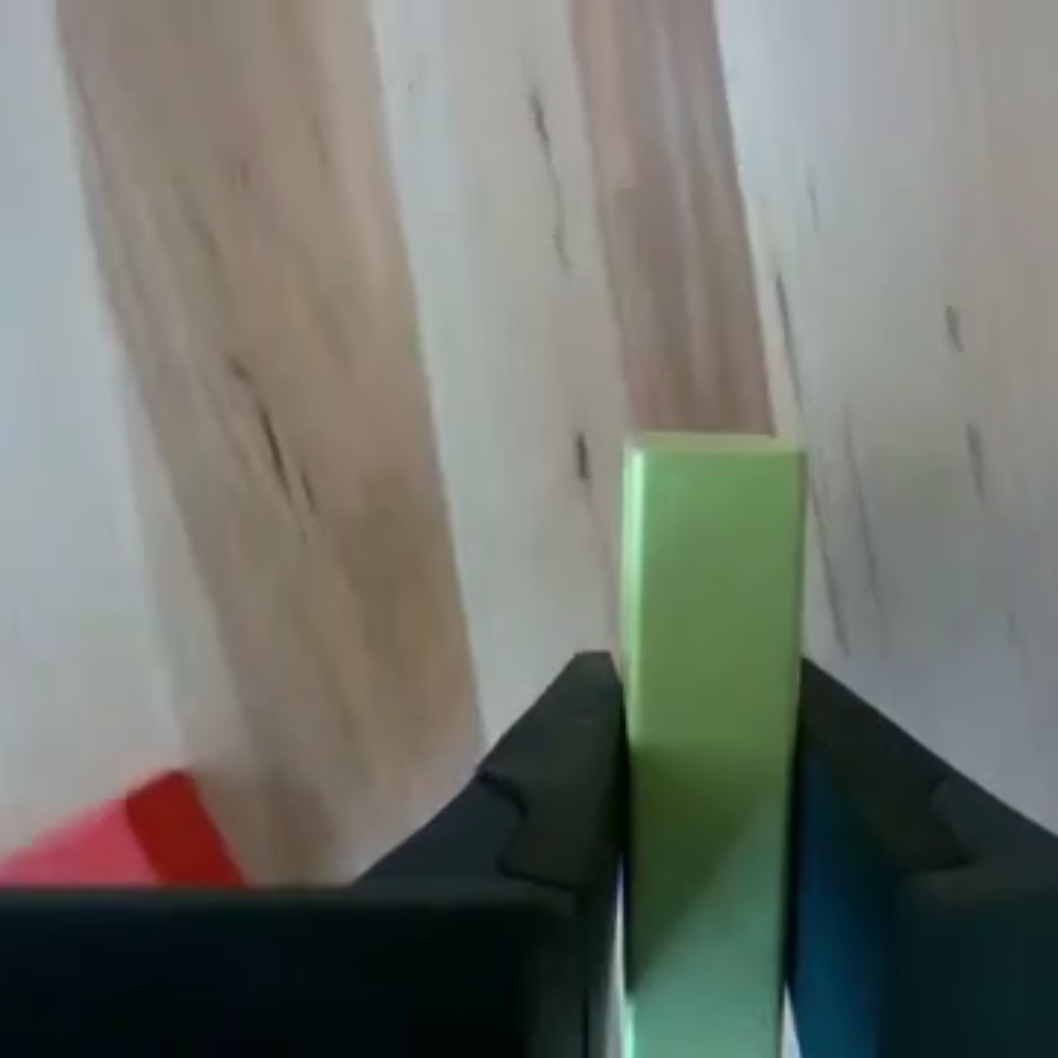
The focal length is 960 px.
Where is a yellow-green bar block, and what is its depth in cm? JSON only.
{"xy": [709, 486], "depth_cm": 7.8}
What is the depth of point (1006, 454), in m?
0.125
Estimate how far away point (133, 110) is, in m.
0.133
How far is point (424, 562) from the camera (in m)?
0.135
